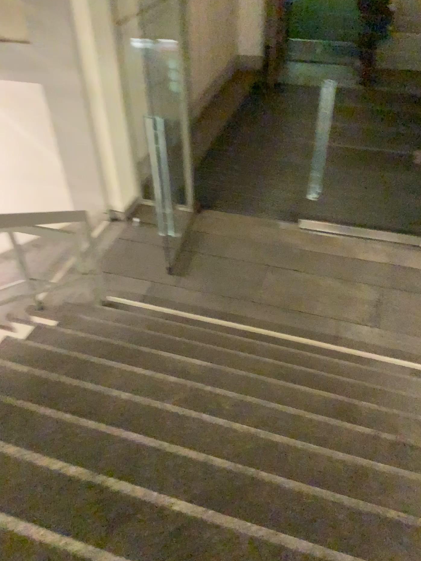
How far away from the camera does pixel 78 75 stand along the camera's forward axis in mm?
4491

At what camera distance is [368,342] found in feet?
12.7

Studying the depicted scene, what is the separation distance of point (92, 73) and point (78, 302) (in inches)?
85.3

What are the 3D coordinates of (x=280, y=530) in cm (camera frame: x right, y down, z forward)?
(25, 90, 173)

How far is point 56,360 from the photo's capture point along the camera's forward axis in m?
2.87

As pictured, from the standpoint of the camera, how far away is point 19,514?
5.53 ft

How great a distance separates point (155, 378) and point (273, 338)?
4.17ft

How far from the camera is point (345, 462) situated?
2.20 meters

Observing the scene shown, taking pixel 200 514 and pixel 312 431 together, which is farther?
pixel 312 431

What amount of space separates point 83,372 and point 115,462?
88cm

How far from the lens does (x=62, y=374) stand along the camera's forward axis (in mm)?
2714

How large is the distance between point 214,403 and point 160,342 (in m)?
0.88

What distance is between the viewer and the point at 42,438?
6.94 ft

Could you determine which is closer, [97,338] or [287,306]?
[97,338]

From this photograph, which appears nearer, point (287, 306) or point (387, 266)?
point (287, 306)

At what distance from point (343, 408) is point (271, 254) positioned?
242 cm

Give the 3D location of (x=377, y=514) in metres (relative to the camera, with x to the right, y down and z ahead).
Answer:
(0.65, 0.91, 1.87)

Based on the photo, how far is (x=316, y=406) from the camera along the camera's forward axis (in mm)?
2727

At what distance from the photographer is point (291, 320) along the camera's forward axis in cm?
414

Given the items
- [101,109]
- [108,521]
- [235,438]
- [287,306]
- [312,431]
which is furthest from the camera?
[101,109]

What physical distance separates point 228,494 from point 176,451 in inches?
12.3

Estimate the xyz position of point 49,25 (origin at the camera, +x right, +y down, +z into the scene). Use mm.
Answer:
(-1444, -2283, 4289)

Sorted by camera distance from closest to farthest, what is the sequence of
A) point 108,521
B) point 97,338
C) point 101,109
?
point 108,521
point 97,338
point 101,109
